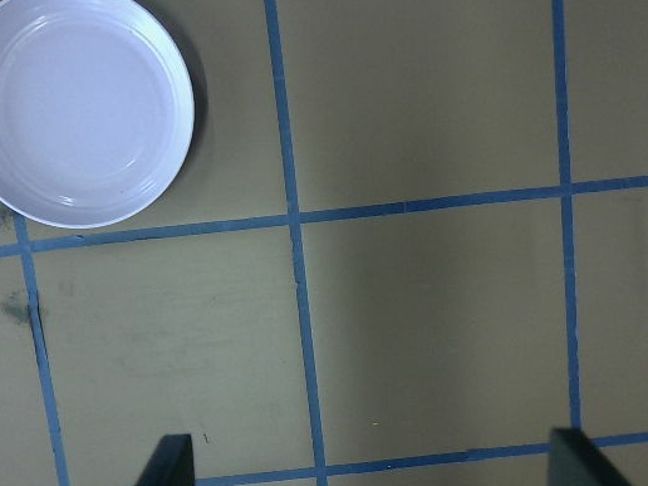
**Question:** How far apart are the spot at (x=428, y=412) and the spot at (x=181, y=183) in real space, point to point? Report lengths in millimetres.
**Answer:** Somewhere around 307 mm.

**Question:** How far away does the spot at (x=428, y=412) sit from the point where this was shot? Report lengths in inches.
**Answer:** 21.3 in or so.

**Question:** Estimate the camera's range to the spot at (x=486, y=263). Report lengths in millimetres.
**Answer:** It's about 520 mm away.

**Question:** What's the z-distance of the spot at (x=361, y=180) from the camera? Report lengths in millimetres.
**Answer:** 508 mm from the camera.

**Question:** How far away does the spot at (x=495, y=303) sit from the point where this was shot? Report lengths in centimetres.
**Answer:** That's 52.5 cm.

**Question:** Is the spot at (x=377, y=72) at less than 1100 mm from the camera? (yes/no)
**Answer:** Yes.

